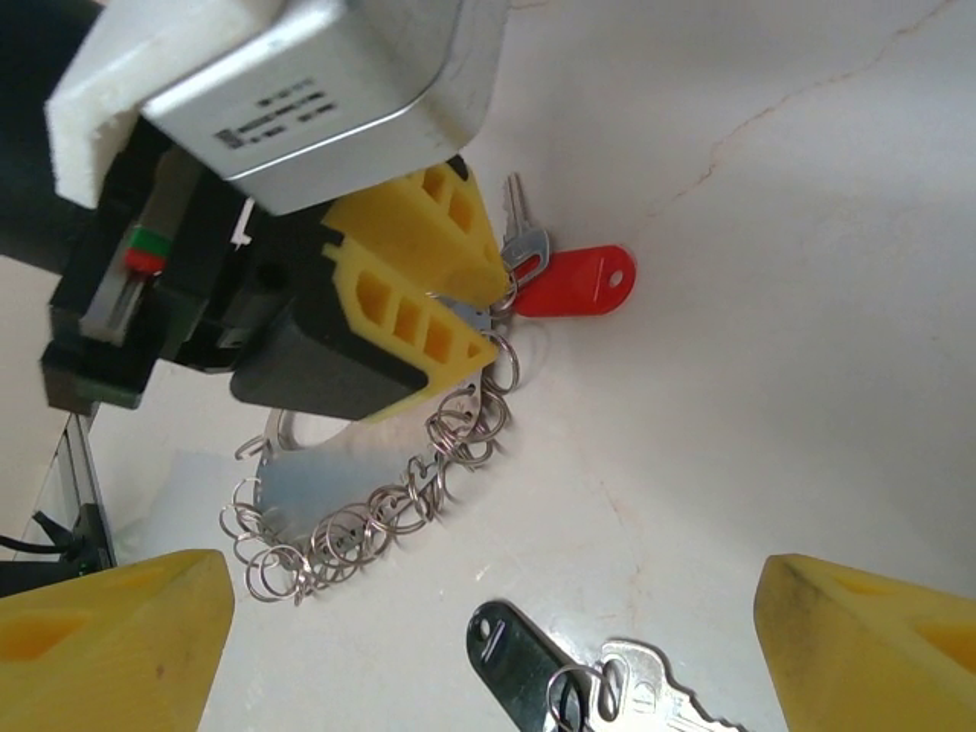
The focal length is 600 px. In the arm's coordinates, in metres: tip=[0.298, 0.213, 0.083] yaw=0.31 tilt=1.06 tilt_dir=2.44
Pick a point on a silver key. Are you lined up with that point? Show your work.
Silver key: pixel (656, 705)
Where the gripper would land if lowered straight down: (699, 587)
Offset right in the picture ≈ -0.014 m
Offset up in the picture ≈ -0.026 m
Picture right, in the arm's axes = (cos(yaw), sin(yaw)) = (cos(0.31), sin(0.31)) = (0.952, 0.305)
Picture up, in the arm's axes = (-sin(yaw), cos(yaw)) = (-0.305, 0.952)
Move = offset right · picture right + offset up · picture up = -0.014 · (0.952, 0.305) + (-0.026) · (-0.305, 0.952) = (-0.005, -0.029) m
Target = tip + move = (0.298, 0.213) + (-0.005, -0.029) = (0.293, 0.184) m
Distance to move = √((-0.005)² + (-0.029)²) = 0.029 m
Lined up (within 0.02 m)? 0.029 ≥ 0.02, so no
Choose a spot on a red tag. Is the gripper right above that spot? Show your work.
Red tag: pixel (584, 281)
Where the gripper would land if lowered straight down: (699, 587)
Offset right in the picture ≈ -0.025 m
Offset up in the picture ≈ 0.091 m
Picture right, in the arm's axes = (cos(yaw), sin(yaw)) = (cos(0.31), sin(0.31)) = (0.952, 0.305)
Picture up, in the arm's axes = (-sin(yaw), cos(yaw)) = (-0.305, 0.952)
Move = offset right · picture right + offset up · picture up = -0.025 · (0.952, 0.305) + 0.091 · (-0.305, 0.952) = (-0.052, 0.079) m
Target = tip + move = (0.298, 0.213) + (-0.052, 0.079) = (0.246, 0.292) m
Distance to move = √((-0.052)² + 0.079²) = 0.095 m
Lined up (within 0.02 m)? 0.095 ≥ 0.02, so no
